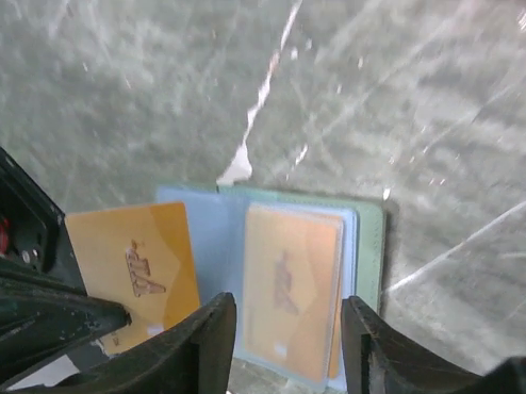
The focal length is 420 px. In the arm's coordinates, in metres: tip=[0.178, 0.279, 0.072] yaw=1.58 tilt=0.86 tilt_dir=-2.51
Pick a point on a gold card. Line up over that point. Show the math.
Gold card: at (133, 249)
Where the gripper would land: (368, 265)
Gap right in the image ~ -0.098 m
Gap up in the image ~ 0.005 m
Image right, in the arm's axes = (cos(yaw), sin(yaw)) = (cos(1.58), sin(1.58)) = (-0.009, 1.000)
Image up, in the arm's axes = (-sin(yaw), cos(yaw)) = (-1.000, -0.009)
Move = gap right * image right + gap up * image up = -0.098 * (-0.009, 1.000) + 0.005 * (-1.000, -0.009) = (-0.004, -0.098) m
Goal = tip + move = (0.178, 0.279) + (-0.004, -0.098) = (0.174, 0.181) m
Length of the move = sqrt((-0.004)**2 + (-0.098)**2) = 0.098 m
Lined up before moving (within 0.02 m)? 0.098 >= 0.02, so no
